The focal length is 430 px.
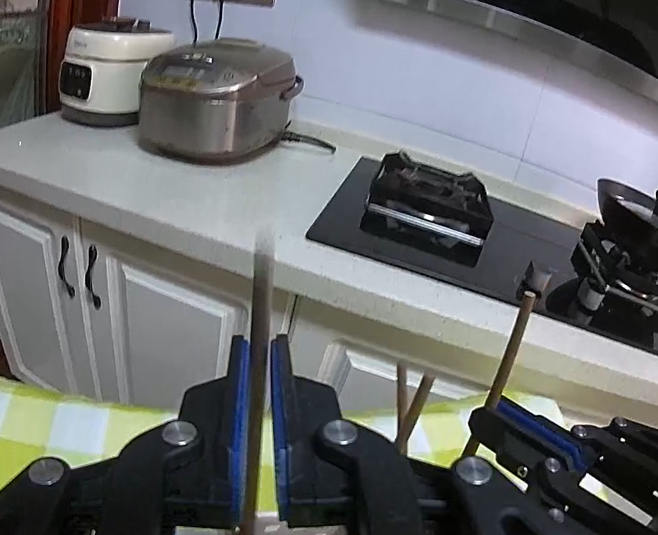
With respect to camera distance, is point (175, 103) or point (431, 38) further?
point (431, 38)

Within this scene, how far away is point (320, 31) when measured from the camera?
923mm

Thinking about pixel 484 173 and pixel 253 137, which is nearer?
pixel 253 137

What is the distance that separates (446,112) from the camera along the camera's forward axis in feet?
3.11

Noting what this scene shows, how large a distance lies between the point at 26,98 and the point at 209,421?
1.32 metres

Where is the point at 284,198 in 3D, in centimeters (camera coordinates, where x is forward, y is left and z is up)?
(69.2, 7.1, 11.3)

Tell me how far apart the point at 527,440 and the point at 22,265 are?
2.965 feet

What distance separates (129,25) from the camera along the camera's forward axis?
78.9 cm

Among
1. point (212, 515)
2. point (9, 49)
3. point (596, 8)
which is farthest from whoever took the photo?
point (9, 49)

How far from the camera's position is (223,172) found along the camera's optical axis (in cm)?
73.5

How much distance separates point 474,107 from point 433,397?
0.67 metres

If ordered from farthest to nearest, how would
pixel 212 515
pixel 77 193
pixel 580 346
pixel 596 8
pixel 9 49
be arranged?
1. pixel 9 49
2. pixel 596 8
3. pixel 77 193
4. pixel 580 346
5. pixel 212 515

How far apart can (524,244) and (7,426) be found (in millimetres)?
825

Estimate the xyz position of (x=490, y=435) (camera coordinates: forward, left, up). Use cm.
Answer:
(17.5, -7.5, -7.5)

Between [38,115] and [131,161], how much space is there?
65.3 centimetres

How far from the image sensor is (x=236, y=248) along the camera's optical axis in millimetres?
535

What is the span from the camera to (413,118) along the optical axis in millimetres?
976

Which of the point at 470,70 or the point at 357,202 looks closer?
the point at 357,202

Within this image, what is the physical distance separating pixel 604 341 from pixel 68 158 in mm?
943

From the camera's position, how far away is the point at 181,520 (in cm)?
6.6

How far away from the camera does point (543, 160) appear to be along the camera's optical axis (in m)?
0.94

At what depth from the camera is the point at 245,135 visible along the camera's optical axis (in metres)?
0.73

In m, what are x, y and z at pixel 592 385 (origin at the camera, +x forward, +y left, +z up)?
(0.495, -0.366, -0.161)
